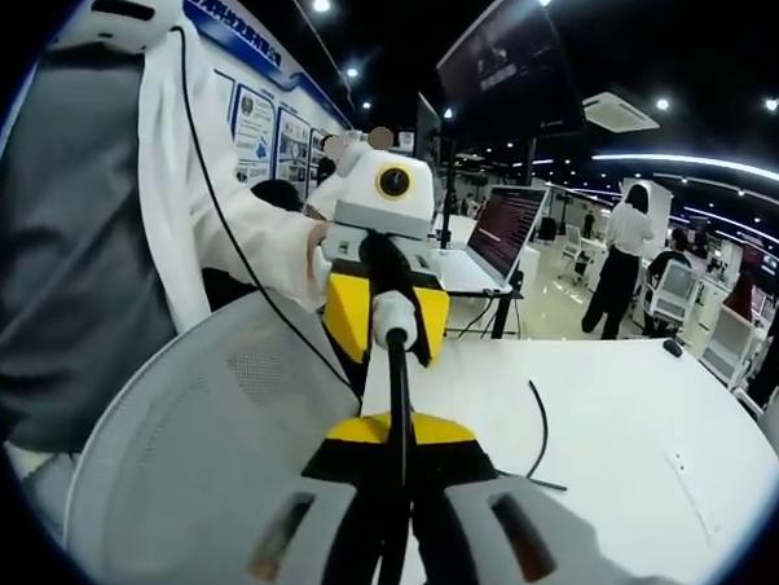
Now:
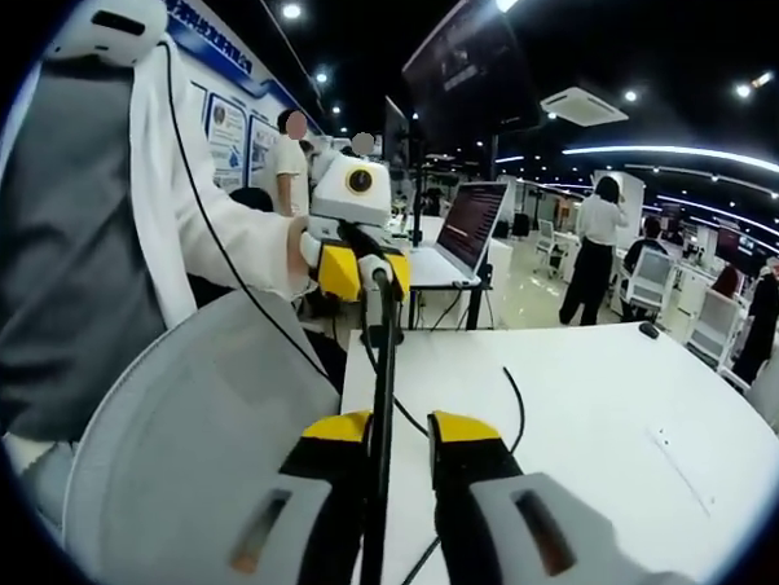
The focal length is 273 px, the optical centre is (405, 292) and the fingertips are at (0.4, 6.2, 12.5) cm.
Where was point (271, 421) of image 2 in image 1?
[288, 427]
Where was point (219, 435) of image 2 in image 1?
[231, 443]
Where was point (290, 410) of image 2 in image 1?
[308, 417]
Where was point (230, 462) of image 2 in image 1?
[243, 470]
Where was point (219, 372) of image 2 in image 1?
[234, 377]
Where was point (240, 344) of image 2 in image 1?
[256, 349]
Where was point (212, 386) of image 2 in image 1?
[225, 394]
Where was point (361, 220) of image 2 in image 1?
[394, 231]
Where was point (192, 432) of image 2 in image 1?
[202, 441]
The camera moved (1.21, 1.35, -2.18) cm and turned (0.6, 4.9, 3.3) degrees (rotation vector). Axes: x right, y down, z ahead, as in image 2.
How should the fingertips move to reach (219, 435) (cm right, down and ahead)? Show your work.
Match in image 1: (231, 443)
Lens distortion: too large to triangulate
Depth ~ 19.1 cm
Right of the camera ~ -18.0 cm
Down from the camera ~ 13.8 cm
From the fingertips = (right, down, depth) - fingertips = (-18.0, 13.8, 19.1) - (0.4, 6.2, 12.5) = (-18.4, 7.6, 6.6) cm
Is that point where the fingertips would close? no
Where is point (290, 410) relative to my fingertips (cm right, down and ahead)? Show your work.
Match in image 1: (308, 417)
Lens distortion: significant, but it mostly cancels in the depth
Corrected for the turn = (308, 417) rotated by (-0.6, -4.9, -3.3) degrees = (288, 431)
Shift in y = 431 - 410 = 21 px
Pixels from centre = 431 - 292 = 139 px
Depth = (focal length * move down - pixels from centre * move ahead) / shift = (273 * 1.35 - 139 * (-2.18)) / 21 = (368.55 - (-303.02)) / 21 = 671.57 / 21 = 32.0 cm
Right of the camera ~ -15.5 cm
Down from the camera ~ 15.9 cm
From the fingertips = (right, down, depth) - fingertips = (-15.5, 15.9, 32.0) - (0.4, 6.2, 12.5) = (-15.9, 9.7, 19.5) cm
Is that point where the fingertips would close? no
